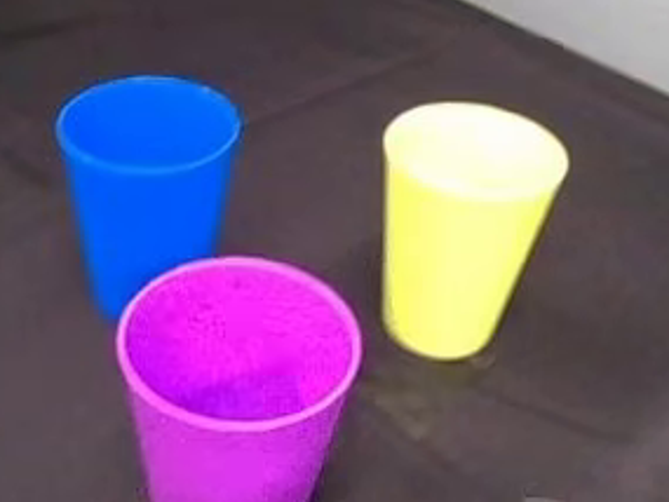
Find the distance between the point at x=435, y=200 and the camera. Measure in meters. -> 0.311 m or so.
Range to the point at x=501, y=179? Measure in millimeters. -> Looks like 344 mm.
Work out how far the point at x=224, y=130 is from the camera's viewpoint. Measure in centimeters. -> Roughly 33.8 cm from the viewpoint.
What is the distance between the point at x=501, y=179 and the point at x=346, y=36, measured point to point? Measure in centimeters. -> Around 26.7 cm.
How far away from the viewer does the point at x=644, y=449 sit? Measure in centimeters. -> 34.2 cm from the camera.
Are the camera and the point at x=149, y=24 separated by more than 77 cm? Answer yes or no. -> no
